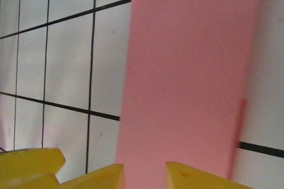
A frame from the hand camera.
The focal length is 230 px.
Tell me the sideways distance I'd have to cover to line up with the sheet near (190, 66).
A. 3.2 cm right
B. 3.2 cm left
A.
